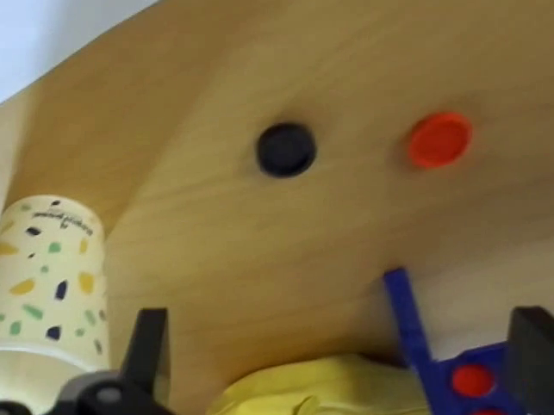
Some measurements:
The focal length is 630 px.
depth from camera for the coffee cup near (39, 291)
Measure in millimeters. Answer in JSON.
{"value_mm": 285}
Locate the black disc and estimate the distance from the camera (millimeters). Answer in JSON.
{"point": [287, 150], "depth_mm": 329}
Give a pixel on a red disc, and its distance along the optical axis in millimeters. Answer in JSON.
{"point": [439, 139], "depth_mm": 338}
